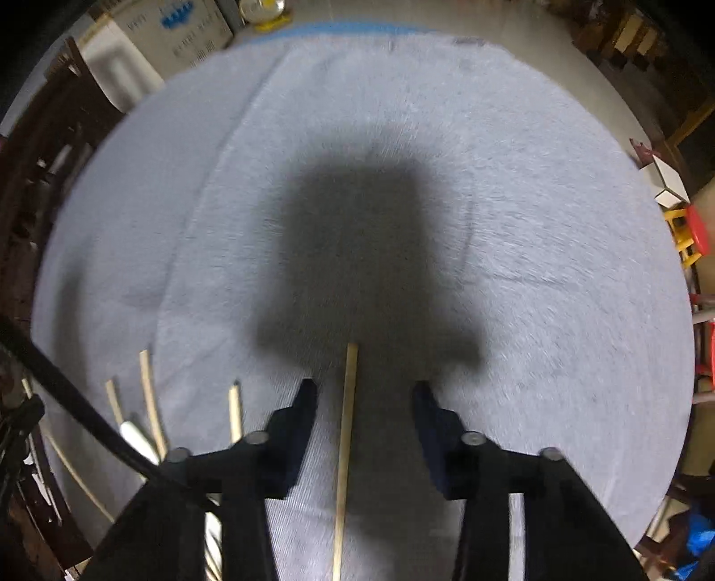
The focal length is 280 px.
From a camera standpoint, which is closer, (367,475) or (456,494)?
(456,494)

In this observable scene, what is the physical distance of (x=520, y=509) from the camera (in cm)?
11.8

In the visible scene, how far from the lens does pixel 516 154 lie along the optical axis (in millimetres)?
140

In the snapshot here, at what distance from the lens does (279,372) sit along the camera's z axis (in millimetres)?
140

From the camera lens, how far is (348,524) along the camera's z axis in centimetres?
12.7

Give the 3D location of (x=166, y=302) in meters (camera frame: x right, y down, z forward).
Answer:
(-0.134, -0.009, 0.153)

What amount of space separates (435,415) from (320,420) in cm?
6.8

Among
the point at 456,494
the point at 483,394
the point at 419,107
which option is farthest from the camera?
the point at 419,107

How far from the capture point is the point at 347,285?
0.142m

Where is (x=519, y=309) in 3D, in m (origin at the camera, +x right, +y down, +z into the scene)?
(0.084, -0.003, 0.131)

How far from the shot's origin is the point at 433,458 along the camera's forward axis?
3.22 inches

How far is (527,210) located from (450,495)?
15.5cm

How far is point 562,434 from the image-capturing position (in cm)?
12.0

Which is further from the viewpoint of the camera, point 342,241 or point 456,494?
point 342,241

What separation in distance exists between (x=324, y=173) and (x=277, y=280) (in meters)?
0.072

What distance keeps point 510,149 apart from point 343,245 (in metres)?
0.133

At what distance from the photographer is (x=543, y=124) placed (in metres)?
0.141
